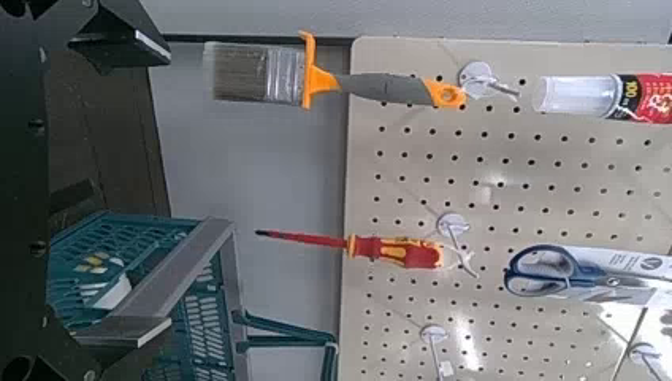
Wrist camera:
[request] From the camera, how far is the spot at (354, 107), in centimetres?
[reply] approx. 39.5 centimetres
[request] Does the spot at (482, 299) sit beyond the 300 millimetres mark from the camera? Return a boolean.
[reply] true
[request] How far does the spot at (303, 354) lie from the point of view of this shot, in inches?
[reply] approx. 22.7 inches
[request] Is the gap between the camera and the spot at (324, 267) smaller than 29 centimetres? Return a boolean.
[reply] false
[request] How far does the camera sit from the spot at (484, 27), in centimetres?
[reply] approx. 37.6 centimetres
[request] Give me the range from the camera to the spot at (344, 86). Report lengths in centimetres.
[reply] approx. 30.5 centimetres
